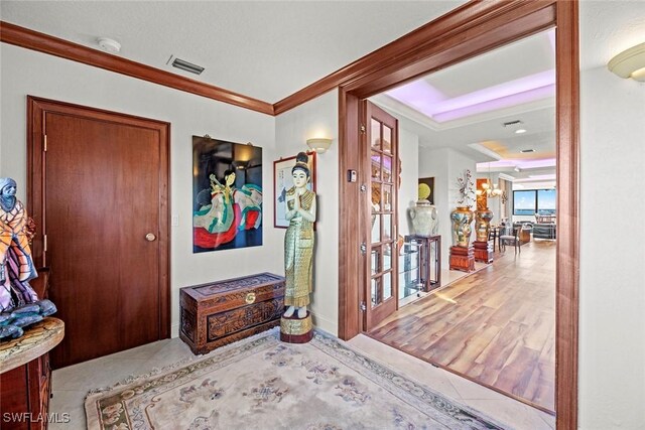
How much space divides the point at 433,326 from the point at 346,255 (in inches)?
50.1

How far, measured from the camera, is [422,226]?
13.8 ft

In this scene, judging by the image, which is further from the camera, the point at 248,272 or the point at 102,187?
the point at 248,272

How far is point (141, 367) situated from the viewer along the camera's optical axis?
219 centimetres

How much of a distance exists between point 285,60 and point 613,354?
2.77m

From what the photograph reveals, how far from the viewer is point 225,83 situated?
2.78m

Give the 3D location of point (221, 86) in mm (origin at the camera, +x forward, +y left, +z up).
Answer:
(2852, 1019, 1298)

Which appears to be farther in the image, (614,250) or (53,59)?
(53,59)

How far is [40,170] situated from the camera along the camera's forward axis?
6.77 ft

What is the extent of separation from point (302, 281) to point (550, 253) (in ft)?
26.5

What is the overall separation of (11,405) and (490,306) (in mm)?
4063

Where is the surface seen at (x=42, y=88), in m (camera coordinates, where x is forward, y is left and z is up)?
(2.08, 2.05, 0.93)

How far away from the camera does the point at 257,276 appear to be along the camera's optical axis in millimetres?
3174

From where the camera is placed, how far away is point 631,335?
50.1 inches

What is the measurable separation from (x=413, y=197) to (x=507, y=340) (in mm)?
2381

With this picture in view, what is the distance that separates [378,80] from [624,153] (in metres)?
1.62

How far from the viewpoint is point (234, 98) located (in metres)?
3.04

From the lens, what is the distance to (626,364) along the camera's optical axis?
1.29 metres

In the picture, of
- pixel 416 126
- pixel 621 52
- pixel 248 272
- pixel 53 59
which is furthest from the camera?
pixel 416 126

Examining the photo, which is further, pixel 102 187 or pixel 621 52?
pixel 102 187

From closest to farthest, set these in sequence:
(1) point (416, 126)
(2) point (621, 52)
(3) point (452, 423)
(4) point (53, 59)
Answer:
(2) point (621, 52), (3) point (452, 423), (4) point (53, 59), (1) point (416, 126)

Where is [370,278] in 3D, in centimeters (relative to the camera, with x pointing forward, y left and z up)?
(279, -47, -63)

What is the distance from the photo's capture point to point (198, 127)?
283 cm
